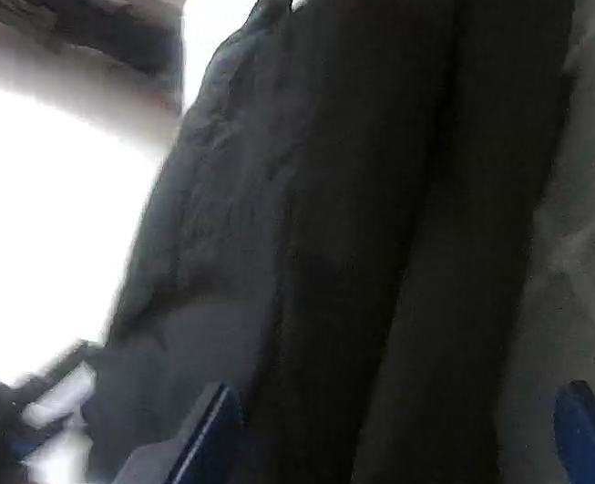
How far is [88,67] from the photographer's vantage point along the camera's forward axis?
212.9 cm

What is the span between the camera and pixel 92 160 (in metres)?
1.939

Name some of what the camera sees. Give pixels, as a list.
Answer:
- black garment (395,235)

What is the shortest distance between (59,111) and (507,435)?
6.841 feet

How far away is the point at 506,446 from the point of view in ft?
0.669

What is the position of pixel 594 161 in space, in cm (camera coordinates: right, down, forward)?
(12.1, -3.4, 20.7)

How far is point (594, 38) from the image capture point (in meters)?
0.223

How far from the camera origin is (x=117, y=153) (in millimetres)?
2026

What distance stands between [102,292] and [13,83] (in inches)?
35.15

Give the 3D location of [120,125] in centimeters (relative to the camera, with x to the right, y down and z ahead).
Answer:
(-70.4, -45.1, 210.0)

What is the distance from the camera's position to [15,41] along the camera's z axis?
1.933 m

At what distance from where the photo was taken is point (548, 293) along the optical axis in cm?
21.1

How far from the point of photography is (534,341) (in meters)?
0.209
